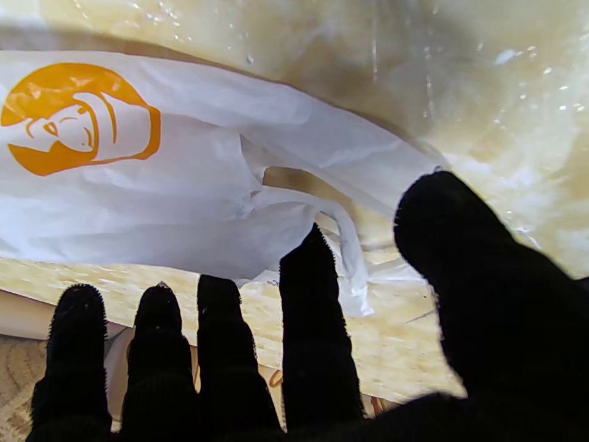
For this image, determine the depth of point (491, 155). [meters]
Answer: 0.129 meters.
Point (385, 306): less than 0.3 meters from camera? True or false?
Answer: True.
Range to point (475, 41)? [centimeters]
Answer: 9.8 centimeters.
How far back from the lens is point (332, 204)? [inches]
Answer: 5.6 inches.
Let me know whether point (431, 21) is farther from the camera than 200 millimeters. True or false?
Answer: False.
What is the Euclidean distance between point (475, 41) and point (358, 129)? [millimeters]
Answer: 39 millimeters.
